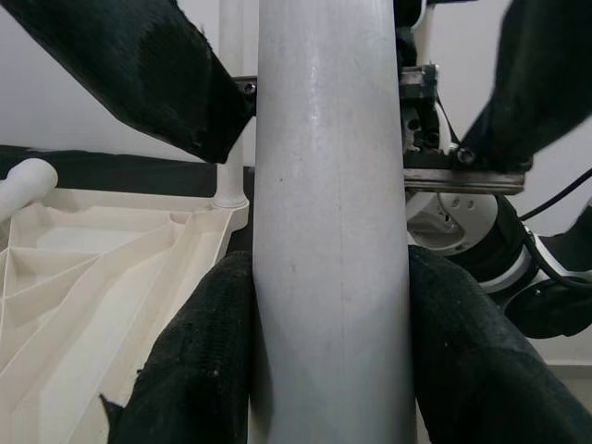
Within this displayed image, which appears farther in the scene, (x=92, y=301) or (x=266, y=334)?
(x=92, y=301)

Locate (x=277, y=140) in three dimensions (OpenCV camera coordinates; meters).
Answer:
(-0.005, -0.018, 0.084)

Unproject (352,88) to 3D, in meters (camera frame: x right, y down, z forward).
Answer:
(0.011, -0.029, 0.082)

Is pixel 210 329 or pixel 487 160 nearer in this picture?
pixel 210 329

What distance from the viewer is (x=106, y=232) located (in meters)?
0.471

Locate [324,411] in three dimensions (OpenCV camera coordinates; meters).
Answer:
(0.004, 0.035, 0.068)

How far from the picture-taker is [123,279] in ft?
1.251

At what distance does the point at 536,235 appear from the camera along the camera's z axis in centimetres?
27.2

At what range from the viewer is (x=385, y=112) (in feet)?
0.280

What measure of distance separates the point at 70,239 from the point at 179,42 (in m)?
0.464

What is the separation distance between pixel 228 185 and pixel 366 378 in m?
0.487

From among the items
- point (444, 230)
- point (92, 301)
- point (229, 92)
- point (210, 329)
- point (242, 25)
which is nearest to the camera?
point (210, 329)

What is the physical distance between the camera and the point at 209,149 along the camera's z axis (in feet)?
0.306

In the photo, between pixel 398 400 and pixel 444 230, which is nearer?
pixel 398 400

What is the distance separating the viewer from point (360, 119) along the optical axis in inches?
3.20

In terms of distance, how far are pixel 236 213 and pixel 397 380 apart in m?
0.451

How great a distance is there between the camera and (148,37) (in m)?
0.061

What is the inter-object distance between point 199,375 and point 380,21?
0.085 metres

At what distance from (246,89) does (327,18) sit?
3.0 centimetres

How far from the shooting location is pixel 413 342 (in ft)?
0.251

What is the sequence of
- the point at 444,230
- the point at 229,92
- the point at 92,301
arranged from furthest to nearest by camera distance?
the point at 92,301, the point at 444,230, the point at 229,92

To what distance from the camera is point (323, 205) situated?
0.251 ft

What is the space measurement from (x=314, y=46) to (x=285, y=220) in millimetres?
40
